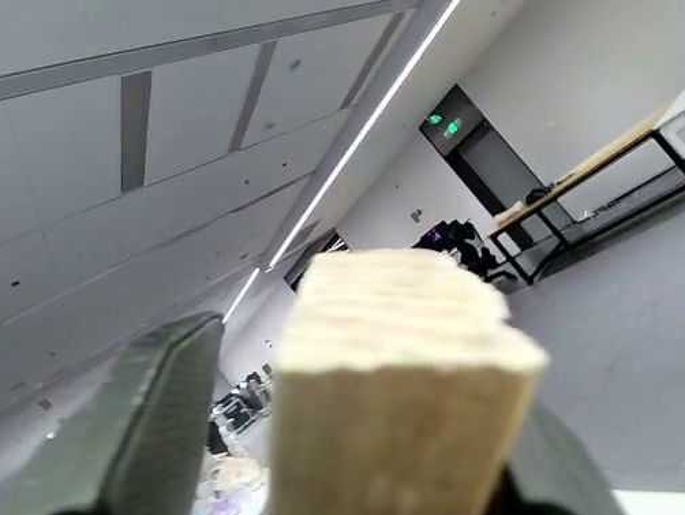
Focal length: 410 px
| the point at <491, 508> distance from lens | 0.055 meters |
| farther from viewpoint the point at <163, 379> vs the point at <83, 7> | The point at <83, 7> |
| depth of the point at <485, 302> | 0.067 meters |
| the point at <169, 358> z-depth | 0.070 meters |
